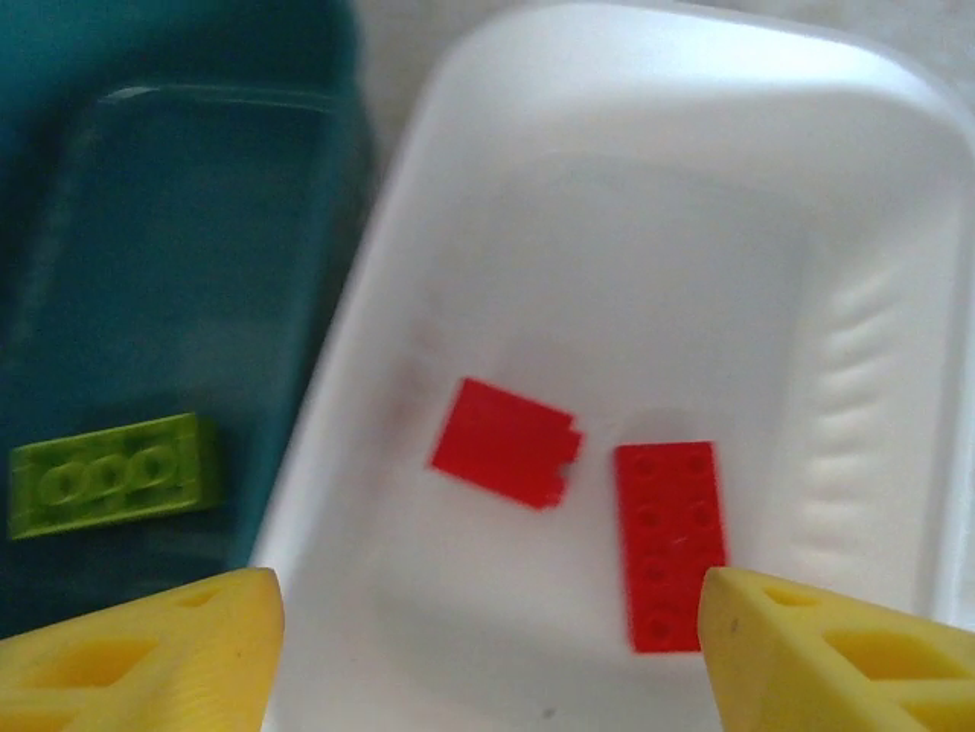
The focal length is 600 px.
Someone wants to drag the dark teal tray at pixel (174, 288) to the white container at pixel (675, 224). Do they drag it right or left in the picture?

right

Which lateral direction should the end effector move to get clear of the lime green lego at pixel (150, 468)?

right

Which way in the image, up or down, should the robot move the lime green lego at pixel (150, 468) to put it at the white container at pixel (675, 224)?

up

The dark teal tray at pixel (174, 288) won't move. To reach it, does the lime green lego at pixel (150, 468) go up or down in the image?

up

